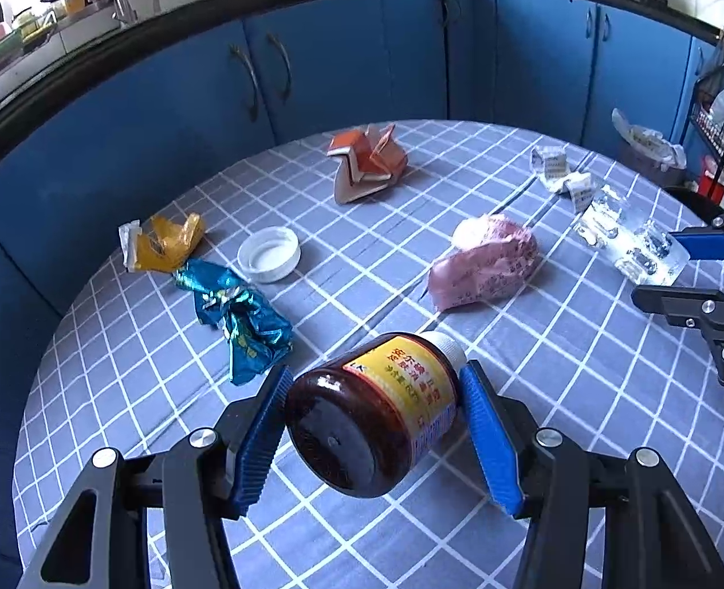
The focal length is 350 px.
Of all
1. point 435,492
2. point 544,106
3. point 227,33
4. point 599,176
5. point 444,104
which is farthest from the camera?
point 544,106

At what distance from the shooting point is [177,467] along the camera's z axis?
6.3 cm

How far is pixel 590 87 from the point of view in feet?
3.036

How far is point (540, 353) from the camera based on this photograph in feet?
0.517

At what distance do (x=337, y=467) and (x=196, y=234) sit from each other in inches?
8.08

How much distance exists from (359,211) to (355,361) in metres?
0.163

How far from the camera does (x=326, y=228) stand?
0.780 ft

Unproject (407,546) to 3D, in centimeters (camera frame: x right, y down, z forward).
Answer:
(1.7, 9.9, 11.3)

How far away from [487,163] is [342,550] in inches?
11.17

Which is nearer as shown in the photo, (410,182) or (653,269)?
(653,269)

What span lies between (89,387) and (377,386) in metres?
0.206

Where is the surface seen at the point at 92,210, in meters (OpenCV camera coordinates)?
(-0.271, -0.081, 0.272)

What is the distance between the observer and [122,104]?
0.255m

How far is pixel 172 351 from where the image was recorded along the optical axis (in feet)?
0.617

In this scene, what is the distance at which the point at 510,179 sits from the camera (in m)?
0.250

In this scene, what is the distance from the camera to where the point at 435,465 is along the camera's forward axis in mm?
134

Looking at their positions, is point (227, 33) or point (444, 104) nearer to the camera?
point (227, 33)

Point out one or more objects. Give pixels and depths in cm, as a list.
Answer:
- brown bottle [372, 417]: 8.6 cm
- table [453, 553]: 10.8 cm
